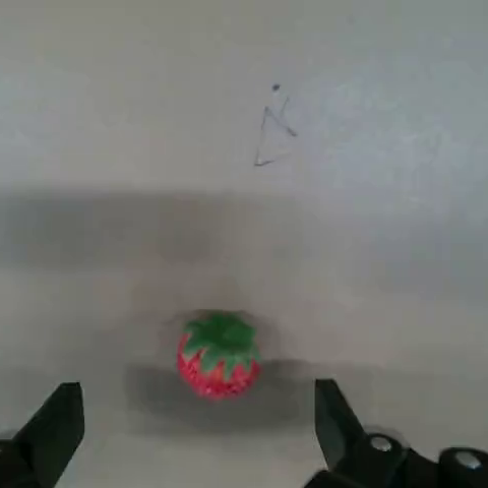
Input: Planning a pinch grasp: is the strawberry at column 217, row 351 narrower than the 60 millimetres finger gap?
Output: Yes.
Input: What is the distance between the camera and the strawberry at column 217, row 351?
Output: Approx. 14.7 centimetres.
